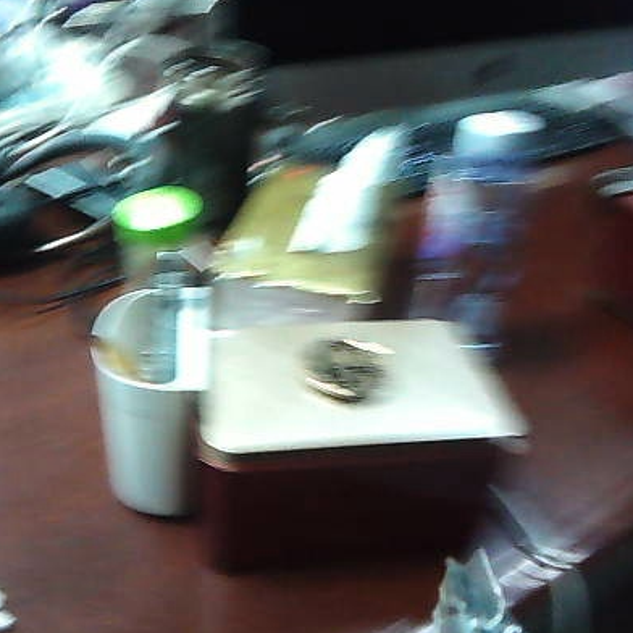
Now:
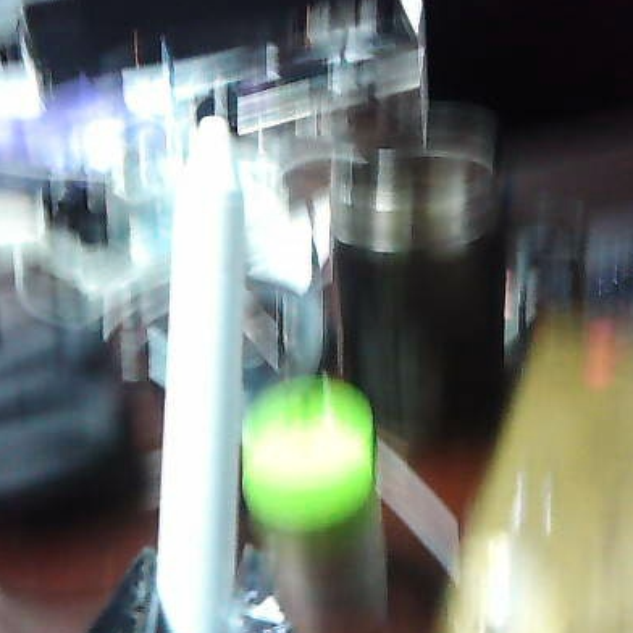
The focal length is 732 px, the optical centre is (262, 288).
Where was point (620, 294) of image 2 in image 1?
[332, 160]
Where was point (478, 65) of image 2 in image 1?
[259, 10]
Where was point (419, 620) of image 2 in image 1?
hidden
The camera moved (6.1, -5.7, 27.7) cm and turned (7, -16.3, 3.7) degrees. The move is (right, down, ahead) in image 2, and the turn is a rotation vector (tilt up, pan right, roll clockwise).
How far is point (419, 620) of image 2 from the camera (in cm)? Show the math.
Match in image 1: hidden, so can't triangulate
Depth by eye ≈ 29.7 cm
